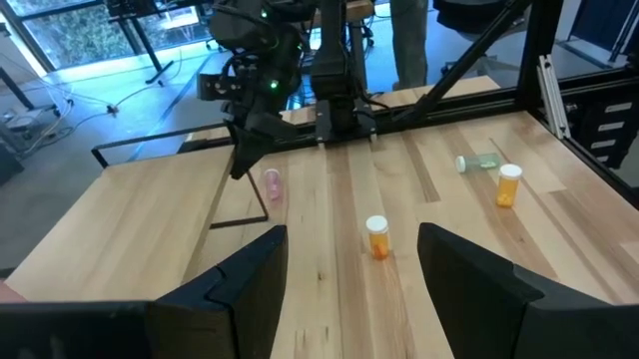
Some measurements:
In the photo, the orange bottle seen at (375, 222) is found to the right of the gripper.
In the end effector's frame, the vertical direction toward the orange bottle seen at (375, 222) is down.
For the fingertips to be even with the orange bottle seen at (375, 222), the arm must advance 27 cm.
